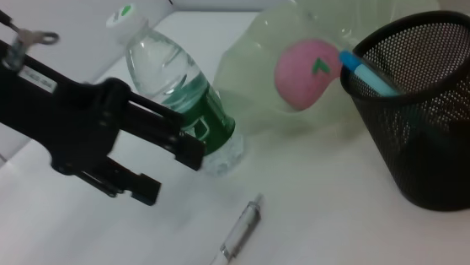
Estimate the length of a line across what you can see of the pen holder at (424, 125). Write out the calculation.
Real size: about 12.2 cm
Edges: (405, 17), (405, 197)
Size in the image = 197 - 17 = 180 px
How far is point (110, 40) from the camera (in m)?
0.894
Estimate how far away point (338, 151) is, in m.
0.436
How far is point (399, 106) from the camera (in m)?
0.290
